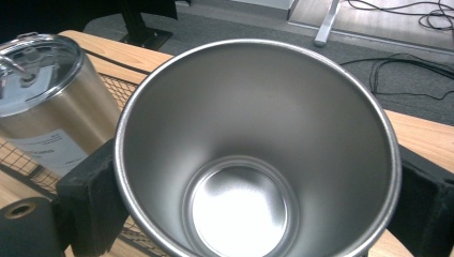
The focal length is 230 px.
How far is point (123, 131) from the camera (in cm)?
6.6
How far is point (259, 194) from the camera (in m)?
0.111
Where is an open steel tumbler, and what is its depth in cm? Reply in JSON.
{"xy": [257, 155], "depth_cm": 11.5}
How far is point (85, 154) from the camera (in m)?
0.202
